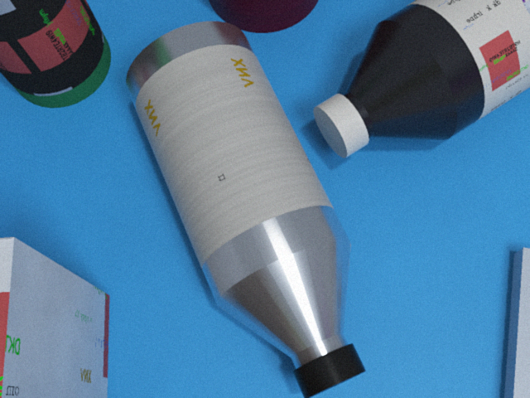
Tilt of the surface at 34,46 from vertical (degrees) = 0
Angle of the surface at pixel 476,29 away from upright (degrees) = 79
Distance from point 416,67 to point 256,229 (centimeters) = 11
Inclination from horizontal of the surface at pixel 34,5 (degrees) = 90
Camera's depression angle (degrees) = 71
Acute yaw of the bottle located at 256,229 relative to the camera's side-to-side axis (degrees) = 66
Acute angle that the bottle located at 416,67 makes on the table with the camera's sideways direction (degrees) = 33
